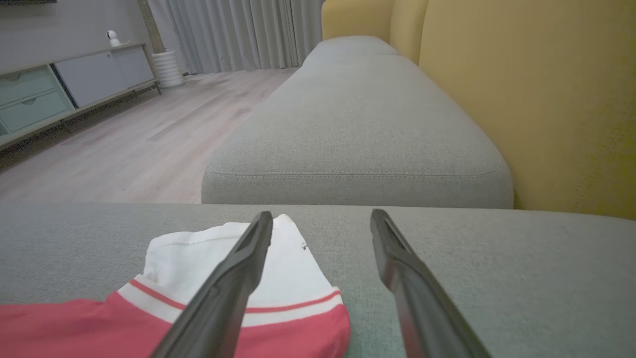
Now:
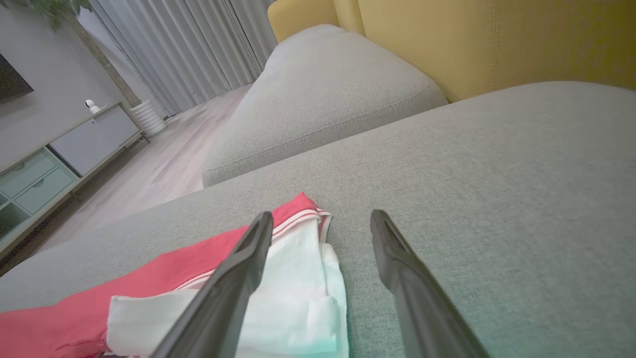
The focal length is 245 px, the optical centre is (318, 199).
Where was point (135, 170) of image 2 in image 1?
[136, 119]
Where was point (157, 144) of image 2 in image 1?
[168, 98]
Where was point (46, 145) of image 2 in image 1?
[51, 64]
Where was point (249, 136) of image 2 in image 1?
[274, 149]
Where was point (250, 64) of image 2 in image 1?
[287, 49]
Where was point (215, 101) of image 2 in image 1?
[241, 75]
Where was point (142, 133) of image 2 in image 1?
[156, 82]
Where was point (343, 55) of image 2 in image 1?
[400, 85]
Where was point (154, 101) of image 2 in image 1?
[179, 54]
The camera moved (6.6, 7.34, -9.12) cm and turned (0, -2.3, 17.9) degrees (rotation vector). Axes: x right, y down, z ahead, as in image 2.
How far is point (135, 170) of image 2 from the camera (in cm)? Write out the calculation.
Same point in image 1: (136, 119)
Lens distortion: small
Without the rotation = (136, 119) rotated by (0, 2.3, -17.9) degrees = (136, 178)
Parallax in y = 178 − 170 = 8 px, too small to triangulate
Depth by eye ≈ 205.4 cm
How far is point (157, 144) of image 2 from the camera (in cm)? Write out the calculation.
Same point in image 1: (168, 98)
Lens distortion: small
Without the rotation = (168, 98) rotated by (0, 2.3, -17.9) degrees = (158, 149)
Parallax in y = 149 − 144 = 5 px, too small to triangulate
Depth by eye ≈ 249.9 cm
